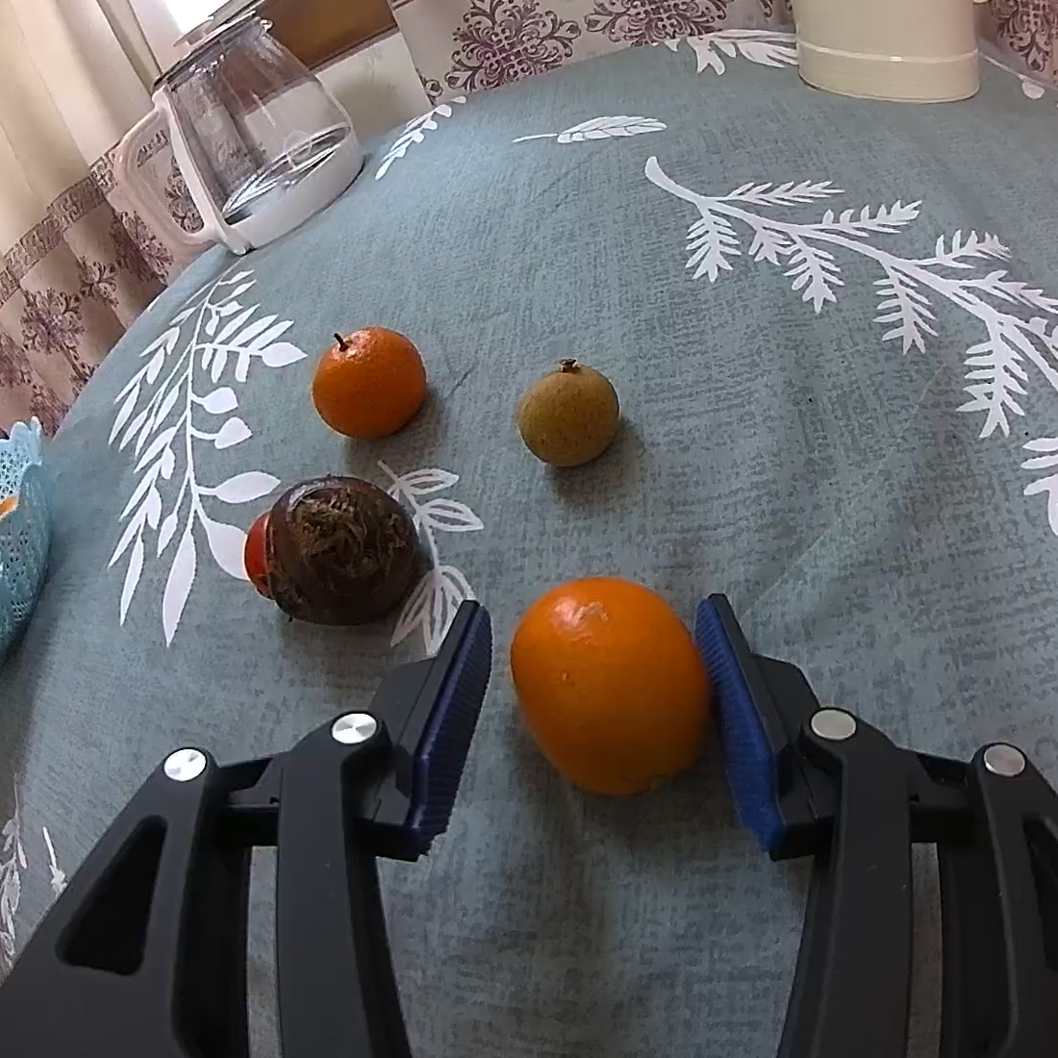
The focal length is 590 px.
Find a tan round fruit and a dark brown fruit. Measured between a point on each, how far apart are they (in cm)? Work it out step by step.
Tan round fruit: pixel (568, 413), depth ≈ 15.3 cm
Dark brown fruit: pixel (339, 539), depth ≈ 13.9 cm
Offset in the image plane ≈ 6.6 cm
Depth offset = 15.3 − 13.9 = 1.4 cm
Total distance = √(offset in the image plane² + depth offset²) = √(6.6² + 1.4²) = 6.7 cm
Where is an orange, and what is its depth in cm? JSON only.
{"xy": [611, 686], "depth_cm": 9.3}
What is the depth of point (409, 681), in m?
0.090
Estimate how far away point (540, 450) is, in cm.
15.9
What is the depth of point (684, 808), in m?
0.101
